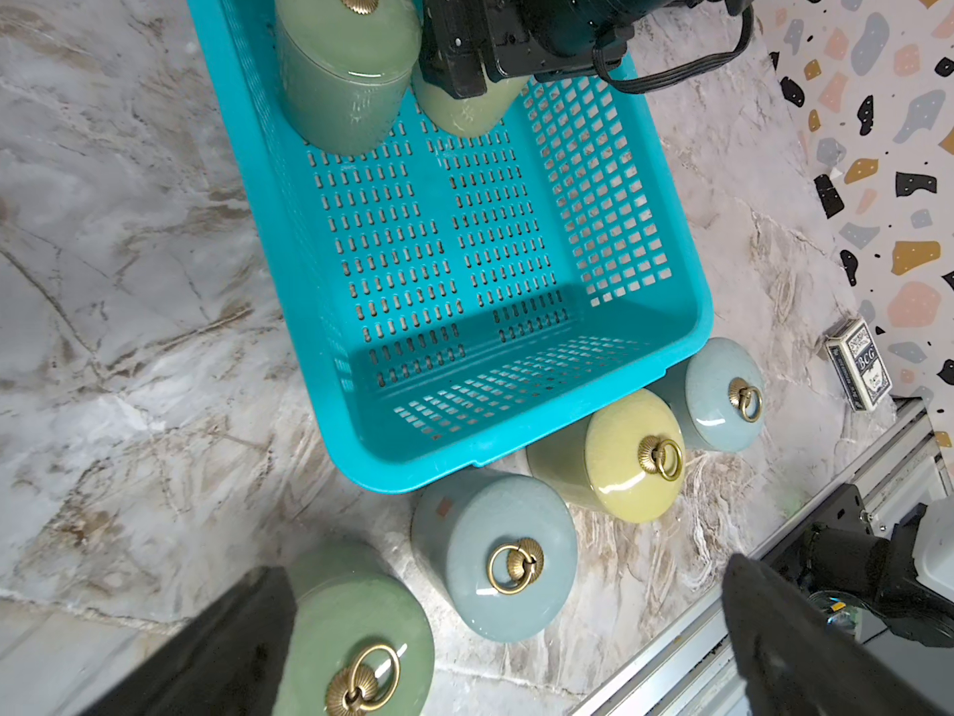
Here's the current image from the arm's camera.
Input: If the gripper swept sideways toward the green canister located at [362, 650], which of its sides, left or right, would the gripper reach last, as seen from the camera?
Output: left
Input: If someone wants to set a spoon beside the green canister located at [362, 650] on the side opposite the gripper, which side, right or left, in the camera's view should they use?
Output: left
